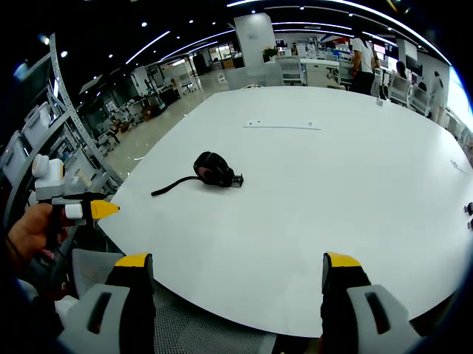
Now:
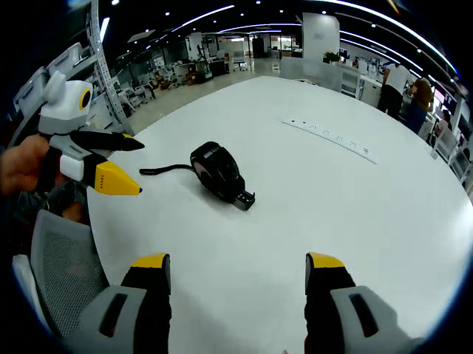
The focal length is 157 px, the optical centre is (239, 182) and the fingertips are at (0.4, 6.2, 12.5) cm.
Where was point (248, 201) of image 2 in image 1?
[239, 180]
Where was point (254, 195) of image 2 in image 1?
[242, 175]
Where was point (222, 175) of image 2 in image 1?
[219, 169]
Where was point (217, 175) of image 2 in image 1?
[216, 169]
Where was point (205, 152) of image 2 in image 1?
[204, 158]
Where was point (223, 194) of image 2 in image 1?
[223, 181]
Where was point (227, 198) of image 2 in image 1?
[226, 183]
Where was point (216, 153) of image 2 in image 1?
[211, 156]
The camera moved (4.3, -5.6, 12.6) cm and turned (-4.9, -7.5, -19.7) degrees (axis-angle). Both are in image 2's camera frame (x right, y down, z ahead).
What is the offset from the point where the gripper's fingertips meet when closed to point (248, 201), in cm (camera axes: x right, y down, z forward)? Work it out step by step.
Same point in image 1: (239, 180)
Lens distortion: small
With the camera's turn undone = (239, 180) rotated by (4.9, 7.5, 19.7) degrees = (262, 170)
Parallax in y = 170 − 201 = -31 px
Pixels from centre = 170 − 182 = -12 px
Depth = (focal length × move down − pixels from centre × move ahead) / parallax = (157 × (-5.6) − (-12) × 12.6) / (-31) = (-879.2 − (-151.2)) / (-31) = -728 / (-31) = 23.5 cm
Right of the camera = (x − centre x) × depth / focal length = (248 − 239) × 23.5 / 157 = 1.3 cm
Down from the camera = (y − centre y) × depth / focal length = (201 − 182) × 23.5 / 157 = 2.8 cm
Offset = (right, down, depth) − fingertips = (1.3, 2.8, 23.5) − (0.4, 6.2, 12.5) = (0.9, -3.4, 11.0) cm
Would the fingertips close on that exact spot? no
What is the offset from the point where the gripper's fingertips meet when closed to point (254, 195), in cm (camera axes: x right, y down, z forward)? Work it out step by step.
Same point in image 1: (242, 175)
Lens distortion: small
With the camera's turn undone = (242, 175) rotated by (4.9, 7.5, 19.7) degrees = (267, 167)
Parallax in y = 167 − 195 = -28 px
Pixels from centre = 167 − 182 = -15 px
Depth = (focal length × move down − pixels from centre × move ahead) / parallax = (157 × (-5.6) − (-15) × 12.6) / (-28) = (-879.2 − (-189)) / (-28) = -690.2 / (-28) = 24.7 cm
Right of the camera = (x − centre x) × depth / focal length = (254 − 239) × 24.7 / 157 = 2.4 cm
Down from the camera = (y − centre y) × depth / focal length = (195 − 182) × 24.7 / 157 = 2.0 cm
Offset = (right, down, depth) − fingertips = (2.4, 2.0, 24.7) − (0.4, 6.2, 12.5) = (2.0, -4.2, 12.2) cm
Would the fingertips close on that exact spot? no
